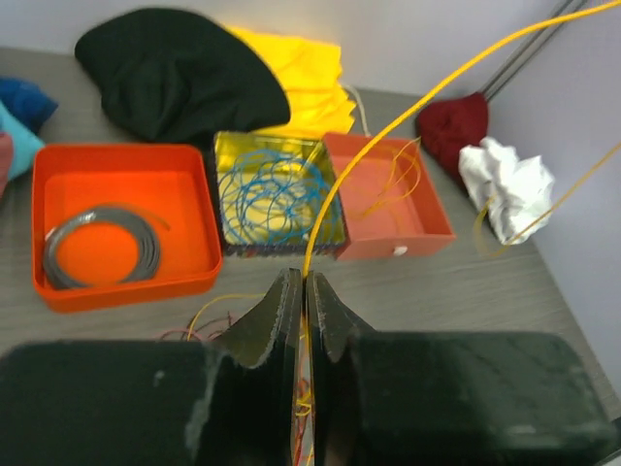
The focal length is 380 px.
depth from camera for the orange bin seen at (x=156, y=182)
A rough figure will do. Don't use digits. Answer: Fifty-one centimetres
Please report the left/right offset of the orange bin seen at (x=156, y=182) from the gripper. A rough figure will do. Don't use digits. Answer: Left: twenty centimetres
